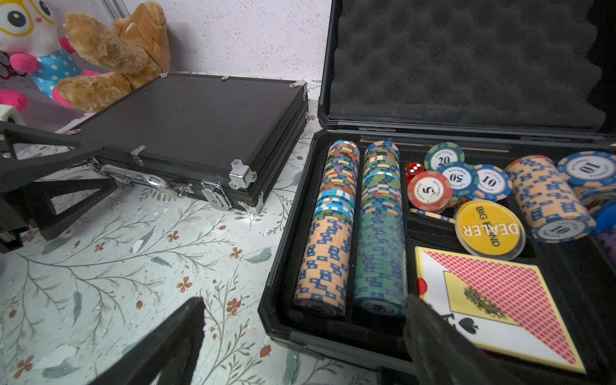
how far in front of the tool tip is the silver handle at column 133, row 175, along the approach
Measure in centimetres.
18.9 centimetres

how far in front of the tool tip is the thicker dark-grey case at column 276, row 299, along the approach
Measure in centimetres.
4.4 centimetres

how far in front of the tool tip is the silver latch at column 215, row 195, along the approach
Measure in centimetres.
15.3 centimetres

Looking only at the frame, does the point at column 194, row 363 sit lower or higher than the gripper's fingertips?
lower

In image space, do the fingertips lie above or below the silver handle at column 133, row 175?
below

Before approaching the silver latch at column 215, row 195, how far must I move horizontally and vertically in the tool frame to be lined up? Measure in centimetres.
left by 10.5 centimetres; down by 2.8 centimetres

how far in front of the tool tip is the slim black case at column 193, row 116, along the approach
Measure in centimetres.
25.1 centimetres

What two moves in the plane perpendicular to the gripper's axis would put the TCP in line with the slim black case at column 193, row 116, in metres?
left by 0.161 metres; up by 0.037 metres

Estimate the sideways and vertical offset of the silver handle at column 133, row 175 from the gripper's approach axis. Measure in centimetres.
left by 22.2 centimetres; down by 2.1 centimetres

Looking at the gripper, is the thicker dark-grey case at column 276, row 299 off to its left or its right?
left

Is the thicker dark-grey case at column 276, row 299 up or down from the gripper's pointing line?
down

